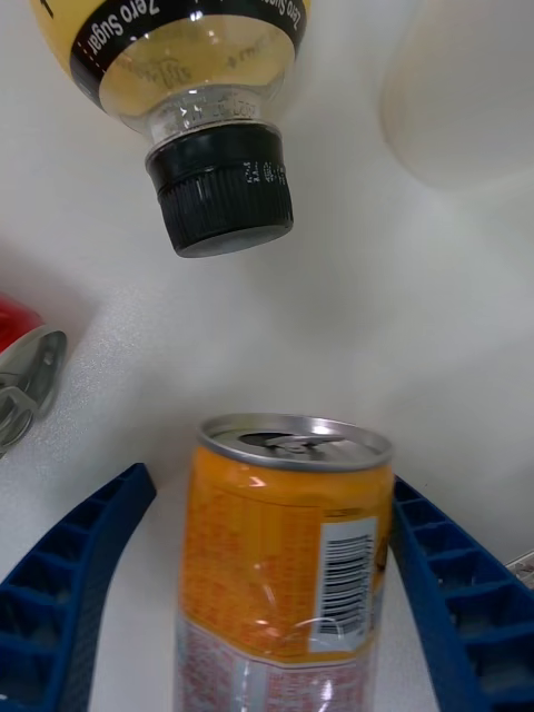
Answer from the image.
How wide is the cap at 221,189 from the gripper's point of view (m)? 0.029
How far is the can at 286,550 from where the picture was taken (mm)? 95
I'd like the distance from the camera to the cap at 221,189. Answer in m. 0.093
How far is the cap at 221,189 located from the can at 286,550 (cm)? 7.9
